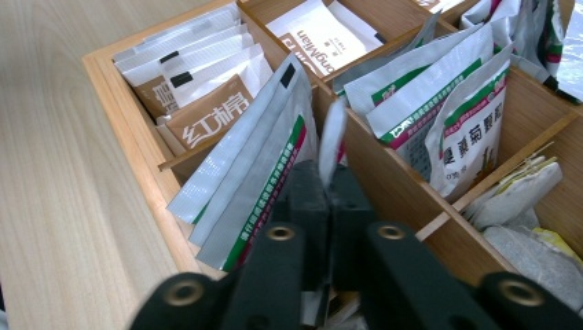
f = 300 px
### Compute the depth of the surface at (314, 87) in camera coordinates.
The distance between the camera and the surface at (314, 87) comes out to 123mm.

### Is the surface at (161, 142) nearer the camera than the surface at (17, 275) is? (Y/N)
Y

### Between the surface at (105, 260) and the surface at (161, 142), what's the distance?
As the crow flies, the surface at (105, 260) to the surface at (161, 142) is 86mm.

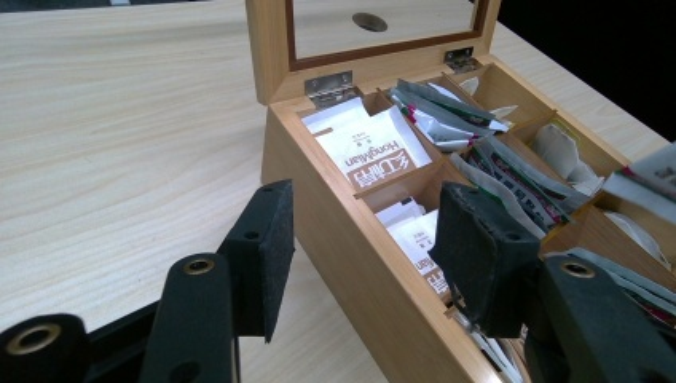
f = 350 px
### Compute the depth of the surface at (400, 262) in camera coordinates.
The distance between the camera and the surface at (400, 262) comes out to 160mm.

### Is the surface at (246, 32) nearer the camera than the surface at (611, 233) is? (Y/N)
N

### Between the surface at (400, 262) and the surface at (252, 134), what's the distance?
As the crow flies, the surface at (400, 262) to the surface at (252, 134) is 183mm.

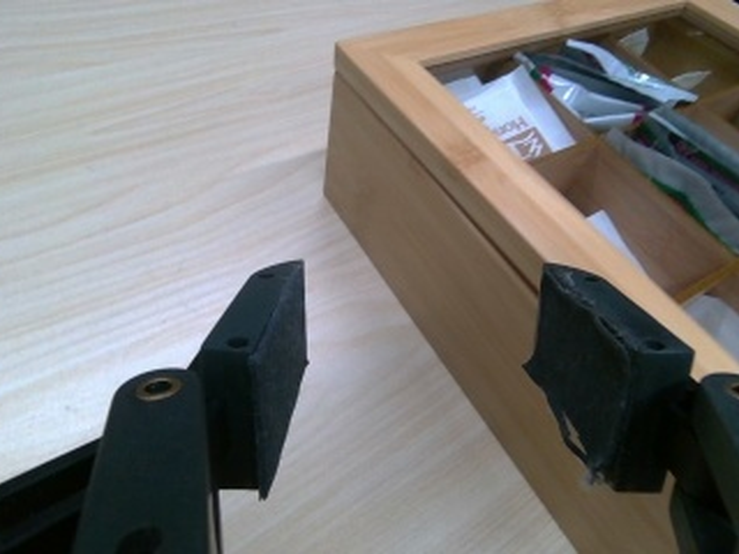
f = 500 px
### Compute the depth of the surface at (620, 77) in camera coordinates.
The distance between the camera and the surface at (620, 77) comes out to 225mm.

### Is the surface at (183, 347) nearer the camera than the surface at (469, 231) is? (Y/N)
N

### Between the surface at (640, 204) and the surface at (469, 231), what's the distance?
As the crow flies, the surface at (640, 204) to the surface at (469, 231) is 80mm.

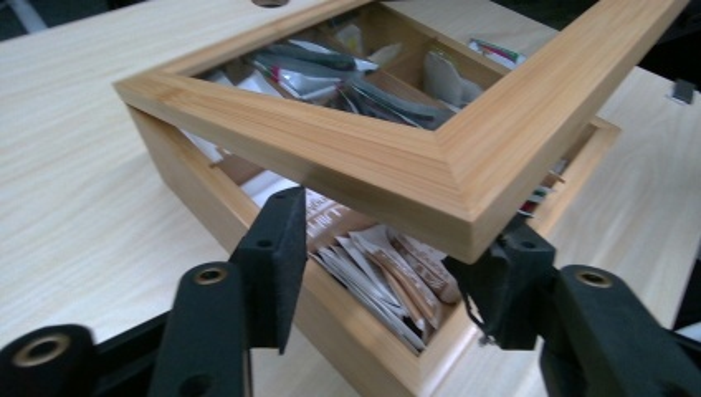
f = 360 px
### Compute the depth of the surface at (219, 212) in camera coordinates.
The distance between the camera and the surface at (219, 212) comes out to 194mm.

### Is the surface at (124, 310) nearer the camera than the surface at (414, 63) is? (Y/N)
Y

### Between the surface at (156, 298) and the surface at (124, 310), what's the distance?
As the crow flies, the surface at (156, 298) to the surface at (124, 310) is 18mm.

